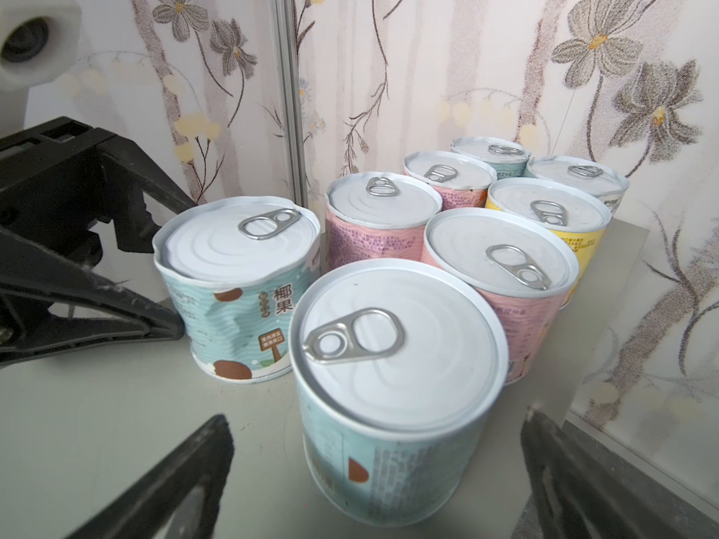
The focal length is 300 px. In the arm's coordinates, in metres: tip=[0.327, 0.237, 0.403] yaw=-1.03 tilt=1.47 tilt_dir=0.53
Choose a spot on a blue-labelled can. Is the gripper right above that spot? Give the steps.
Blue-labelled can: pixel (237, 249)
Going straight down, the gripper lands at: (373, 432)
Gap right in the picture ≈ -0.064 m
Gap up in the picture ≈ 0.069 m
Picture right, in the arm's axes = (cos(yaw), sin(yaw)) = (cos(-1.03), sin(-1.03)) = (0.515, -0.857)
Picture up, in the arm's axes = (-sin(yaw), cos(yaw)) = (0.857, 0.515)
Move = gap right × picture right + gap up × picture up = -0.064 × (0.515, -0.857) + 0.069 × (0.857, 0.515) = (0.026, 0.090) m
Goal = tip + move = (0.327, 0.237) + (0.026, 0.090) = (0.353, 0.327) m
Distance to move = √(0.026² + 0.090²) = 0.094 m
Lined up (within 0.02 m)? 0.094 ≥ 0.02, so no
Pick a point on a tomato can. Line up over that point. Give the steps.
Tomato can: pixel (462, 176)
Going straight down, the gripper lands at: (373, 432)
Gap right in the picture ≈ 0.067 m
Gap up in the picture ≈ 0.176 m
Picture right, in the arm's axes = (cos(yaw), sin(yaw)) = (cos(-1.03), sin(-1.03)) = (0.515, -0.857)
Picture up, in the arm's axes = (-sin(yaw), cos(yaw)) = (0.857, 0.515)
Move = gap right × picture right + gap up × picture up = 0.067 × (0.515, -0.857) + 0.176 × (0.857, 0.515) = (0.185, 0.033) m
Goal = tip + move = (0.327, 0.237) + (0.185, 0.033) = (0.512, 0.270) m
Distance to move = √(0.185² + 0.033²) = 0.188 m
Lined up before the move (within 0.02 m)? 0.188 ≥ 0.02, so no
